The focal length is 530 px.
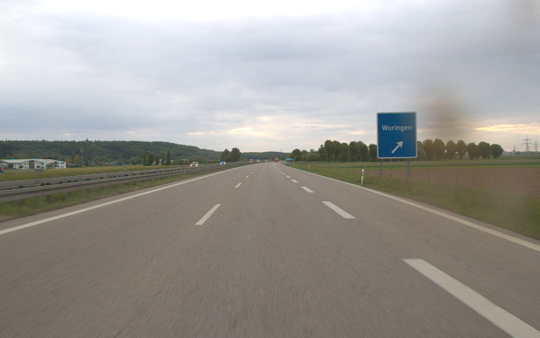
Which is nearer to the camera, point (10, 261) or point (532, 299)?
point (532, 299)

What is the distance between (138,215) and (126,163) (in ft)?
212

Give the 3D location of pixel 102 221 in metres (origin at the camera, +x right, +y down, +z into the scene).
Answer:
(-4.29, 1.27, 13.50)

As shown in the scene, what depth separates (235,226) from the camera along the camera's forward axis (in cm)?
1238

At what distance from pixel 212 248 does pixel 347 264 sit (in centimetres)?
257

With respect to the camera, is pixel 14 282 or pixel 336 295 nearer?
pixel 336 295

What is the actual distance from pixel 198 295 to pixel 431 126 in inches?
1309

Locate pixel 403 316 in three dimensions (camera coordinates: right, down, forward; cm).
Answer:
(134, 141, 531)

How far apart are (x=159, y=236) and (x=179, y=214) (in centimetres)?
441

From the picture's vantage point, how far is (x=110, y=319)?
16.8 feet

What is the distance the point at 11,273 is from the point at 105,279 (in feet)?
4.78

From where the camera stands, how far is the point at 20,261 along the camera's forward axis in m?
8.09

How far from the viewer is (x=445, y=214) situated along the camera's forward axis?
612 inches

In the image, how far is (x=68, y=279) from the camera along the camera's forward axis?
22.7 feet

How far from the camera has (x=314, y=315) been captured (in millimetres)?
5250

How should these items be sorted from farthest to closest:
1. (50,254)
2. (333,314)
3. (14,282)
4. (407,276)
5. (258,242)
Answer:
1. (258,242)
2. (50,254)
3. (407,276)
4. (14,282)
5. (333,314)

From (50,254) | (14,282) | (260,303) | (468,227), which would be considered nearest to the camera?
(260,303)

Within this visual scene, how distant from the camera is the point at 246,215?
15.0 metres

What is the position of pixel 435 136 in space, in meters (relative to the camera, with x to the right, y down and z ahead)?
(11.52, -2.18, 36.57)

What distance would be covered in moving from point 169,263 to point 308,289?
2513 millimetres

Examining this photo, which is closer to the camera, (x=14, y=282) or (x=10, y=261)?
(x=14, y=282)

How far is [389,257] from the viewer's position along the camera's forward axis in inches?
337

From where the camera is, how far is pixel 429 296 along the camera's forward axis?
612 cm
